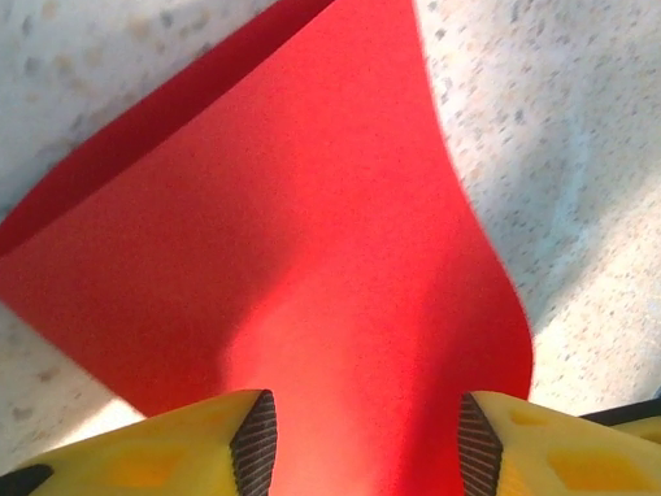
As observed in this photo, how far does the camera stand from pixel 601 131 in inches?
8.02

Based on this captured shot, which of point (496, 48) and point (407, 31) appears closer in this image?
point (407, 31)

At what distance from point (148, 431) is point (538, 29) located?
0.505 feet

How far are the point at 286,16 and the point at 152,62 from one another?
28 millimetres

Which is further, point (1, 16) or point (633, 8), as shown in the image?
point (633, 8)

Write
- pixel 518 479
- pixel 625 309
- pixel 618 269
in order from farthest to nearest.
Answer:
pixel 625 309 → pixel 618 269 → pixel 518 479

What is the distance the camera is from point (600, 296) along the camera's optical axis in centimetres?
25.7

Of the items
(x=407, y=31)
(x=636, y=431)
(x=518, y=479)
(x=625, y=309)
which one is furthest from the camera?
(x=625, y=309)

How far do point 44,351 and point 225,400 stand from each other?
32mm

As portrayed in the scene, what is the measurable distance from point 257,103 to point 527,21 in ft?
0.329

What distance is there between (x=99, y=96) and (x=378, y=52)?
6.1 centimetres

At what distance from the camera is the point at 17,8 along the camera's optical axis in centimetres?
7.2

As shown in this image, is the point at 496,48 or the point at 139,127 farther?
the point at 496,48

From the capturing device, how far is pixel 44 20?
0.074 metres

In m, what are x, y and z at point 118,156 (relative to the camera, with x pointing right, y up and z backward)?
(-0.035, 0.015, -0.086)

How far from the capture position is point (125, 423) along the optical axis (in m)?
0.102

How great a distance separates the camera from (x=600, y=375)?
293 millimetres

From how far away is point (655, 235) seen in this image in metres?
0.290

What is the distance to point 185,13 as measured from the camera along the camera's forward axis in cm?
8.6

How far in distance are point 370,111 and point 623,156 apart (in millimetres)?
170

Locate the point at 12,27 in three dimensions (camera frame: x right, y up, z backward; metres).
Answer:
(-0.045, 0.031, -0.072)

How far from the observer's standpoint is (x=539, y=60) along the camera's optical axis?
15.9 cm

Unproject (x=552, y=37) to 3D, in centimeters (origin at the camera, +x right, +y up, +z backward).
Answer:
(7.3, 7.0, -16.0)
